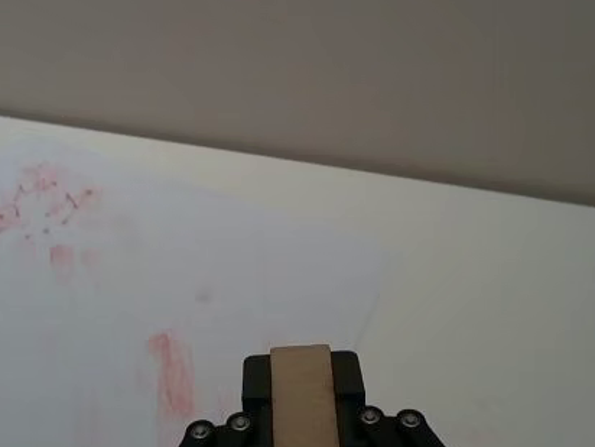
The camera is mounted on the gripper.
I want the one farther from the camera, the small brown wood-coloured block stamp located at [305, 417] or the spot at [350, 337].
The spot at [350, 337] lies farther out.
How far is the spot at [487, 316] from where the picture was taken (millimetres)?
That's 323 millimetres.
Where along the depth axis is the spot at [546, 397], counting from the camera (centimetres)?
Around 28.5 centimetres.
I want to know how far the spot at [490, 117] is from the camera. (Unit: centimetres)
It's about 37.2 centimetres away.
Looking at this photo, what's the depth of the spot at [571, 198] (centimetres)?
Close to 40.0 centimetres.
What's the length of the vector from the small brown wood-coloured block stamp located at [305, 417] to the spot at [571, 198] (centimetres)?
Around 32.2 centimetres, point to point.
